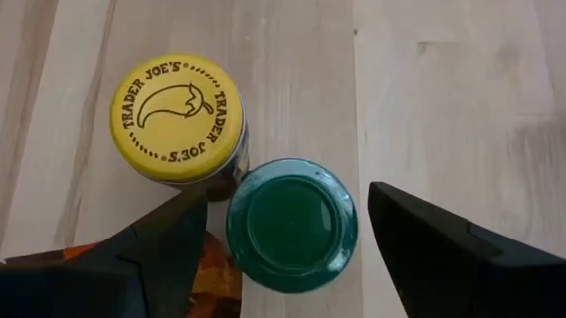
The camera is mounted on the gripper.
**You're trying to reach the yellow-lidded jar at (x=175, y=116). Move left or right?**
Left

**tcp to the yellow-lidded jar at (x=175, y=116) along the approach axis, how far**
17 millimeters

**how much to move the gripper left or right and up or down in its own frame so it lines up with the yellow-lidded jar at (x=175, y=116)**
Left: 39 millimeters, up: 24 millimeters

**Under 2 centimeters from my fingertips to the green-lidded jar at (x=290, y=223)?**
Yes

